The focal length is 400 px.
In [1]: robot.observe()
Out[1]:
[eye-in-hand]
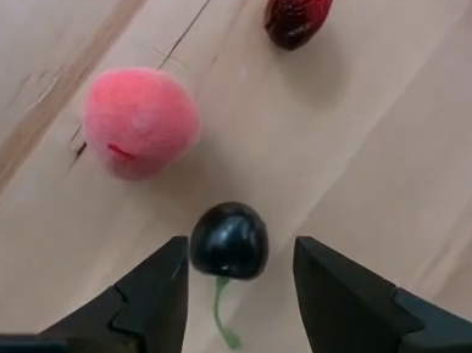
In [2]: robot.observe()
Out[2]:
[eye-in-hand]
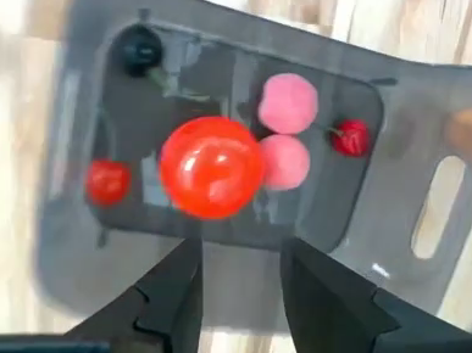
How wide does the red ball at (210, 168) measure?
0.054 metres

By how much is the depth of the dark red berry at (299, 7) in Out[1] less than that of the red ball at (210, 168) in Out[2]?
0.080 metres

